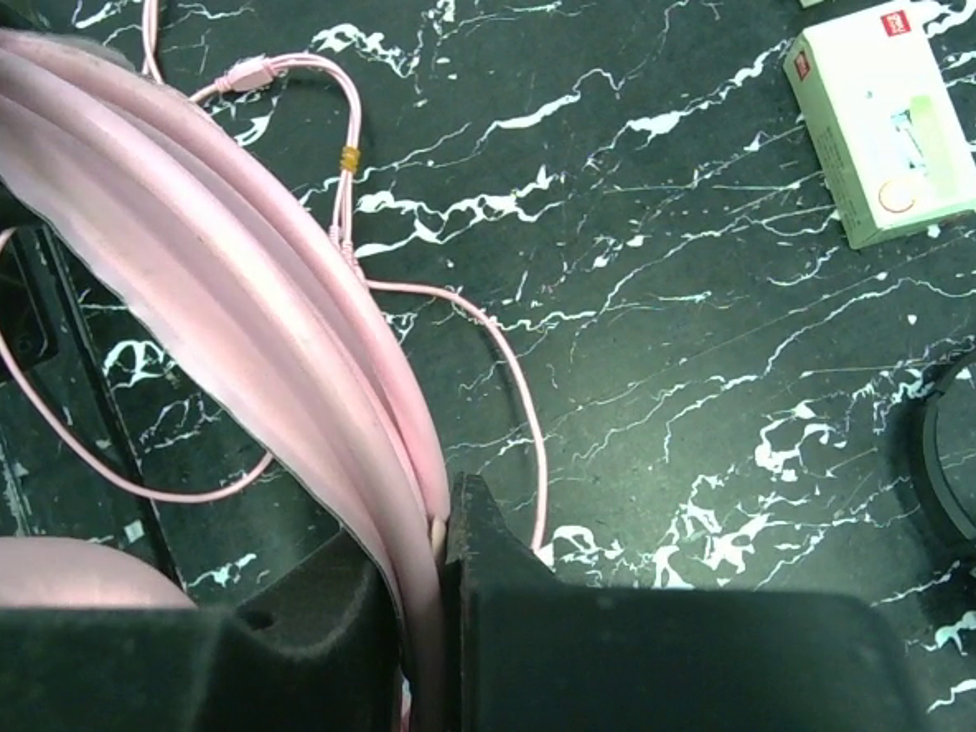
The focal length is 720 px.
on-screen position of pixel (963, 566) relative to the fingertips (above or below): Below
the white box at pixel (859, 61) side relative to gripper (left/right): Right
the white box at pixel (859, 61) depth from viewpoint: 0.35 meters
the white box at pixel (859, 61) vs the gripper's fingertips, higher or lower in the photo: Higher
